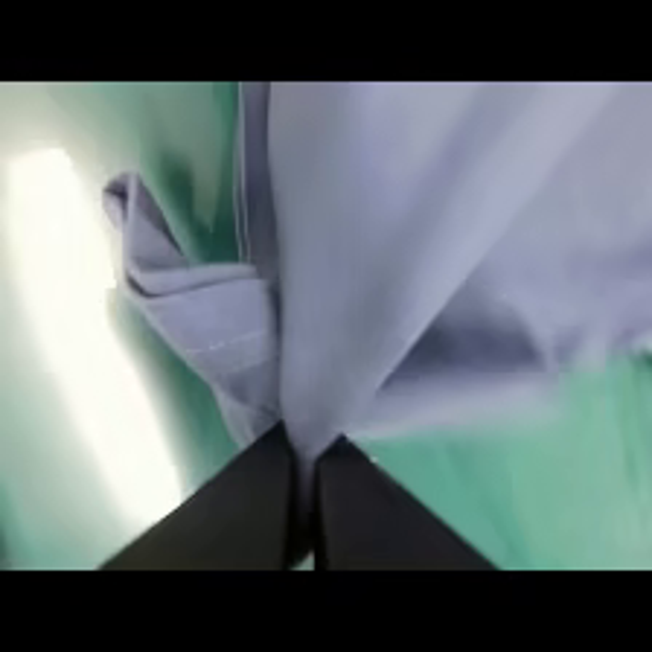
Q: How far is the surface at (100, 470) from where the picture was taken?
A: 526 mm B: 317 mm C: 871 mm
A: B
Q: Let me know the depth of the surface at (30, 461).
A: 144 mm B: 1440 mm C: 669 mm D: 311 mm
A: D
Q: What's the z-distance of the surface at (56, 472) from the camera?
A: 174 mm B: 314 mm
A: B
